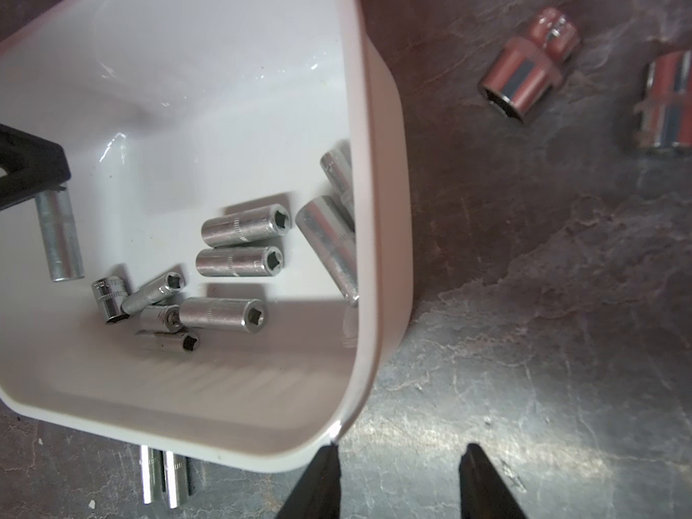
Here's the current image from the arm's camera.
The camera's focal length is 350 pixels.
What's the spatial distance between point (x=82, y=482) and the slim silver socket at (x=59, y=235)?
23.2 centimetres
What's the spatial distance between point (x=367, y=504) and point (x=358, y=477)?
1.3 centimetres
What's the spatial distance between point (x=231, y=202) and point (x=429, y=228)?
11.6 centimetres
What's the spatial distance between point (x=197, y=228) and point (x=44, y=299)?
10.4 centimetres
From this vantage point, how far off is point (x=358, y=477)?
17.3 centimetres
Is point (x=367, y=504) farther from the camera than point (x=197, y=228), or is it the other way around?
point (x=197, y=228)
